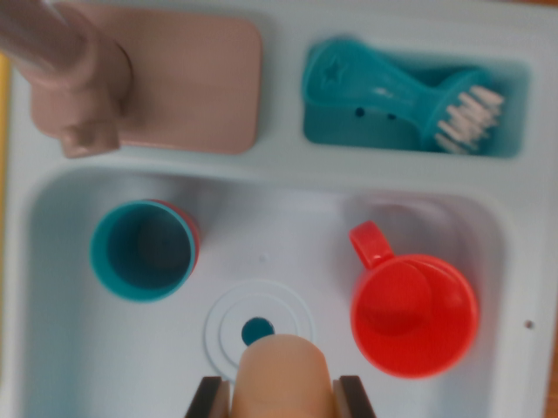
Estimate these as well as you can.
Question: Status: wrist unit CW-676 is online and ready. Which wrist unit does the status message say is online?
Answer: CW-676

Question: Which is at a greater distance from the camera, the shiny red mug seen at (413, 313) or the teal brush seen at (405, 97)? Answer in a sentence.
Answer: That's the shiny red mug.

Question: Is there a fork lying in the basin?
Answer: No, no fork is visible.

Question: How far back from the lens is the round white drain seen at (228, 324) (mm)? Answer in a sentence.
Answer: I'd estimate 289 mm.

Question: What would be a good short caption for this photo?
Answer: Toy sink with cups and a brush

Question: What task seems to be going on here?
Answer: Handling cups in a toy sink

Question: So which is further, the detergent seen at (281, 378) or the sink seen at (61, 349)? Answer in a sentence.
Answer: The more distant is the sink.

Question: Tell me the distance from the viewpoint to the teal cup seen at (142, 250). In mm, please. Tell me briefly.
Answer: Depth: 268 mm.

